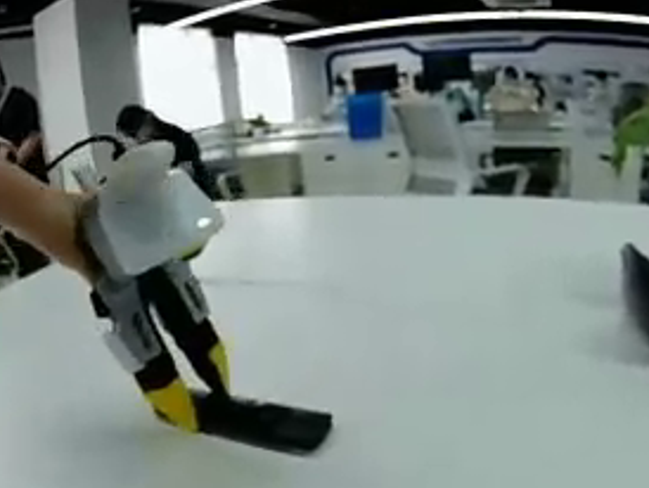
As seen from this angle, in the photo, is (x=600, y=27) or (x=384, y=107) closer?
(x=384, y=107)

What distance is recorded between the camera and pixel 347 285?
62.0 centimetres

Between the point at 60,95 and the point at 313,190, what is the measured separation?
2.308m

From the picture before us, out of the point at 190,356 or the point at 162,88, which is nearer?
the point at 190,356

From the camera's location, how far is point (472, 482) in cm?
26.8

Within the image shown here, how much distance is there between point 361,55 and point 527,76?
187.5 cm

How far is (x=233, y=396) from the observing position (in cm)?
37.7

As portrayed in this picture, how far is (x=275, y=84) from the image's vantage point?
213.29 inches

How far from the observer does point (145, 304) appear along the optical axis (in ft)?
1.112

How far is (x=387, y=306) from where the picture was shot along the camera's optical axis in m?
0.542

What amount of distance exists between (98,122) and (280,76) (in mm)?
2396

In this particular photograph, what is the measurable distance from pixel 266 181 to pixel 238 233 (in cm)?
220.9

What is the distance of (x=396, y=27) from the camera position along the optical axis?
5.354 m

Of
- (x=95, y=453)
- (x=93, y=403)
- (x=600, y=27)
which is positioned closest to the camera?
(x=95, y=453)

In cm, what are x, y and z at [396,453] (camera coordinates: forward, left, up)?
(30.5, -4.7, -13.7)

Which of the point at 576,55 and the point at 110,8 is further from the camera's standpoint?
the point at 576,55

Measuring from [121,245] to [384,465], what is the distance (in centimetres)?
21.6

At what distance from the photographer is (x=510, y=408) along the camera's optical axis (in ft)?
1.097

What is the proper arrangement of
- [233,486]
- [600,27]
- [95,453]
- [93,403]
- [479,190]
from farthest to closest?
[600,27]
[479,190]
[93,403]
[95,453]
[233,486]

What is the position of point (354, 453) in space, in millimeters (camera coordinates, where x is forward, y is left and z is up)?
(311, -19, -139)

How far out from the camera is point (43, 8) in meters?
3.441

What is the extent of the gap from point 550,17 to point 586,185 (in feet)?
11.944

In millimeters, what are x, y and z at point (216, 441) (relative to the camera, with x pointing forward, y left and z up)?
(338, 80, -142)
